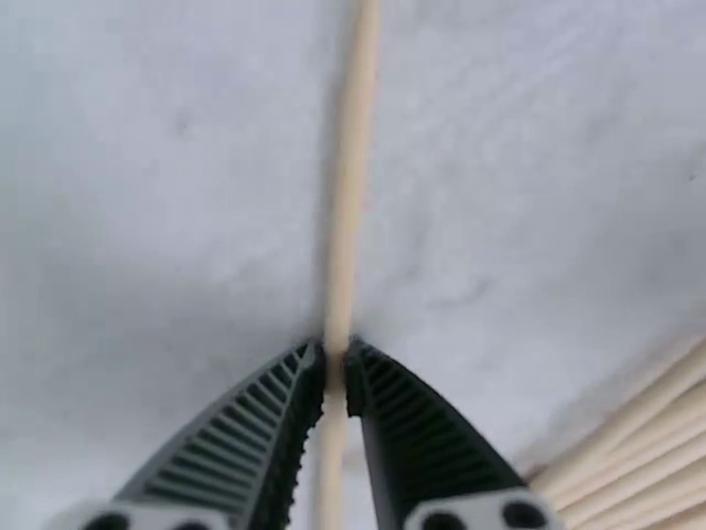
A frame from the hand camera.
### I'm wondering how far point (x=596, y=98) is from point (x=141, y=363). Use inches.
5 in

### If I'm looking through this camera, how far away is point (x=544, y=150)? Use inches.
4 in

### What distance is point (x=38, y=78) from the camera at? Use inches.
4 in

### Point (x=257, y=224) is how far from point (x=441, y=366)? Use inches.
2 in

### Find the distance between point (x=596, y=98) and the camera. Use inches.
4 in

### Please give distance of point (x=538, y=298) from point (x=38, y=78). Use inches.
5 in

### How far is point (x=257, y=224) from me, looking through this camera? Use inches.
4 in

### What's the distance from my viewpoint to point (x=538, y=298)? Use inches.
5 in

